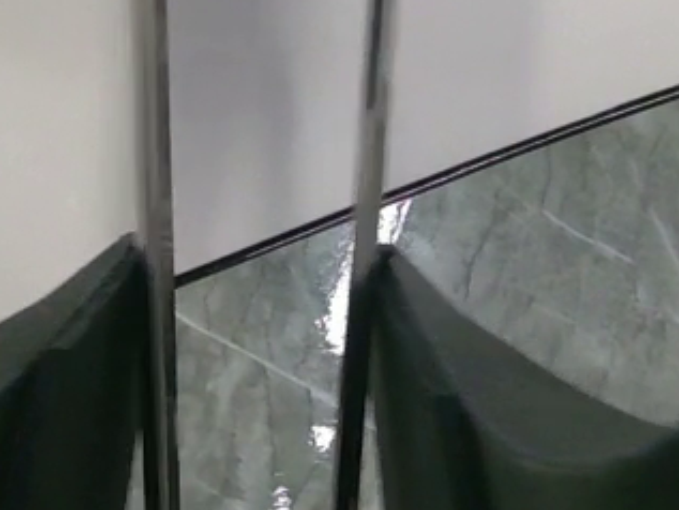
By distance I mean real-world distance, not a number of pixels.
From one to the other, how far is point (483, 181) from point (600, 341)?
2.40 inches

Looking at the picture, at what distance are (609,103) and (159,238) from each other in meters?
0.108

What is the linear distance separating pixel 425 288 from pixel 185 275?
0.090 metres

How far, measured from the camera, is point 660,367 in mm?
250

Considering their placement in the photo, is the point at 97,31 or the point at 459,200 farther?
the point at 459,200

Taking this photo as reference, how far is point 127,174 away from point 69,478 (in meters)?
0.111

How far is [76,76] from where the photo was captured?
180 mm

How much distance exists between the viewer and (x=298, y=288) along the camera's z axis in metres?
0.222

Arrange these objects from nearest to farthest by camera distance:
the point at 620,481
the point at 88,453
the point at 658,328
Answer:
1. the point at 620,481
2. the point at 88,453
3. the point at 658,328

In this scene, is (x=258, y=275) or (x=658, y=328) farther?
(x=658, y=328)

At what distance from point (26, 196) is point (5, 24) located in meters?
0.038

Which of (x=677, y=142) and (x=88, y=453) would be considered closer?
(x=88, y=453)

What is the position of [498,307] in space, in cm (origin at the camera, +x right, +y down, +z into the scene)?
(4.3, 1.4, 23.4)

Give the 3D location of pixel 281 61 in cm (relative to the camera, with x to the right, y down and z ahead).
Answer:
(-1.3, -4.4, 18.5)

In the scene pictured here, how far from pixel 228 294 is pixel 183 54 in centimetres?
6.7

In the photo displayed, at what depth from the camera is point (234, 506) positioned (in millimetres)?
243

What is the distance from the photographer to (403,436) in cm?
8.7

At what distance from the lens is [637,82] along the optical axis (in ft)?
0.630

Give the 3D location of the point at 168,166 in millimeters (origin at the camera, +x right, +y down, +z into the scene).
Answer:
(-39, -20, 188)

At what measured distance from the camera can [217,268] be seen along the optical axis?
0.649 feet

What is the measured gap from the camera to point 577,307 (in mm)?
238

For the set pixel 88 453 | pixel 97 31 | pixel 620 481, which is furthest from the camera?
pixel 97 31

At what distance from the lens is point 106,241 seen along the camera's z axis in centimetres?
19.0
